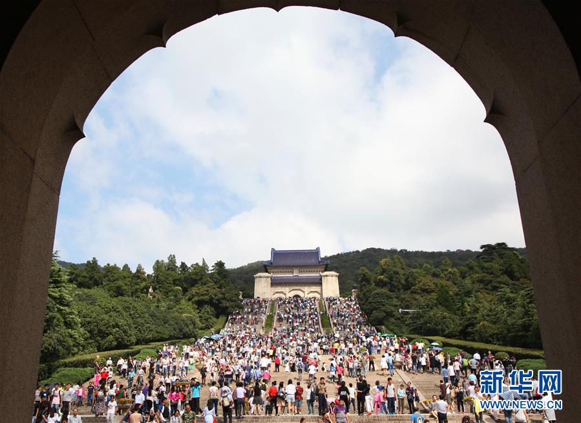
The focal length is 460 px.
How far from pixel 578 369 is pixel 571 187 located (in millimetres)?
1549

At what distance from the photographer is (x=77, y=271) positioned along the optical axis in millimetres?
53906

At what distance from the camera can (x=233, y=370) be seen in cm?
1942

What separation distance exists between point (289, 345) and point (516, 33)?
1095 inches

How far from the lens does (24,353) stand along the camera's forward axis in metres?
4.14

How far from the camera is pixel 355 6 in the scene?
509 centimetres

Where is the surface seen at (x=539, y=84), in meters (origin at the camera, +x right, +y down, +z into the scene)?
(2.31, -1.18, 4.25)

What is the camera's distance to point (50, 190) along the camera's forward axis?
4.73 m

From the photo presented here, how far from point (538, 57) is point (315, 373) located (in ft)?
65.9

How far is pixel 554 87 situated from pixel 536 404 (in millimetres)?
3811

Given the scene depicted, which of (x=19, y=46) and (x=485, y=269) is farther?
(x=485, y=269)

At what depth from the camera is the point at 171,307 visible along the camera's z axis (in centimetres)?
5003

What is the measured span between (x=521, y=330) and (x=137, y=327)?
26458mm

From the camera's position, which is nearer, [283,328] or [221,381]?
[221,381]

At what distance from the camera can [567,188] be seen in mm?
3975

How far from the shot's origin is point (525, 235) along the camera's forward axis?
193 inches

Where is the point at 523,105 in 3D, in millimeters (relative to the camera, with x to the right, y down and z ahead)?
(2340, -1066, 4605)

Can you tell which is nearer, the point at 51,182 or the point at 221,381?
the point at 51,182

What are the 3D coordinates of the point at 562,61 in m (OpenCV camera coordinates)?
(2.29, -1.27, 3.85)

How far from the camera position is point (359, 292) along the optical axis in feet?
218

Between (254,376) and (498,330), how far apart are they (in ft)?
56.1

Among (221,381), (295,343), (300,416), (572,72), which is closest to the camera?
(572,72)

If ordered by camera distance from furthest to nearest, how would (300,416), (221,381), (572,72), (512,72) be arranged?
(221,381) > (300,416) > (512,72) > (572,72)
